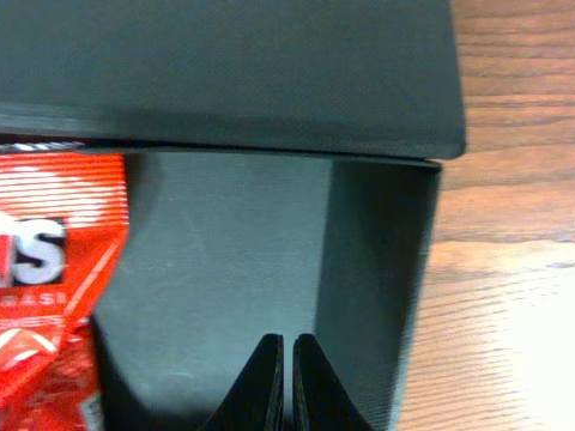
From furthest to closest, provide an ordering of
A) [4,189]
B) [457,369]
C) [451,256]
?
[457,369] → [451,256] → [4,189]

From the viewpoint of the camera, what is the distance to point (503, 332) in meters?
0.210

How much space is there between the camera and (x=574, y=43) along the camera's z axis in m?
0.173

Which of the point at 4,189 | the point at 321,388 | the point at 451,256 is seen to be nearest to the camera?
the point at 321,388

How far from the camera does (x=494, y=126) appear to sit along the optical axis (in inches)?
6.92

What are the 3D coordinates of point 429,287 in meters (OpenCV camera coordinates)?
(0.070, 0.036, 0.192)

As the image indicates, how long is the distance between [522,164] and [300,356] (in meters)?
0.161

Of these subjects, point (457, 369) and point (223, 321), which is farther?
point (457, 369)

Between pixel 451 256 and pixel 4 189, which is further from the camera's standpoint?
pixel 451 256

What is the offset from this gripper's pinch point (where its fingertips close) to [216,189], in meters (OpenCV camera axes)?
(-0.027, -0.044, 0.060)

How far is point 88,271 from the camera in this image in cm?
11.4

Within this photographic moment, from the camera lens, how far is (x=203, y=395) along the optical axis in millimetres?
178

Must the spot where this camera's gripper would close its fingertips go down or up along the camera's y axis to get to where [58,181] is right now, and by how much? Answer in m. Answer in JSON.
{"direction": "up", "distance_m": 0.043}

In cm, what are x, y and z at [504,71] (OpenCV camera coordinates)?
(9.5, -6.3, 17.0)

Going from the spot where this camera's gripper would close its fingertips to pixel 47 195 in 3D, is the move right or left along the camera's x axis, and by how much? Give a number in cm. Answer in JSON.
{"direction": "left", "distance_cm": 6.3}

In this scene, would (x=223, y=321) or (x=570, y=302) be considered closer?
(x=223, y=321)

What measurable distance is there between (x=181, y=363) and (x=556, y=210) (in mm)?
196

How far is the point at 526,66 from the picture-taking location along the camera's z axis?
0.562 ft

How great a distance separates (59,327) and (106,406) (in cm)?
7.3

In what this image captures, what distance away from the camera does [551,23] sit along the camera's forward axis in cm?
16.8

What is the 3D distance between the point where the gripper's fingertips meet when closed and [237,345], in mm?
86

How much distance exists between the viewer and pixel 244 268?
0.545 feet

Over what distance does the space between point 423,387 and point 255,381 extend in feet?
0.569

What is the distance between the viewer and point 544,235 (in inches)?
7.78

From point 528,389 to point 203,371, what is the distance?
18.9 cm

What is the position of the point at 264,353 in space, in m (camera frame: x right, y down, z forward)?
(-0.005, 0.028, 0.080)

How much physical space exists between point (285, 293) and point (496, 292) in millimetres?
113
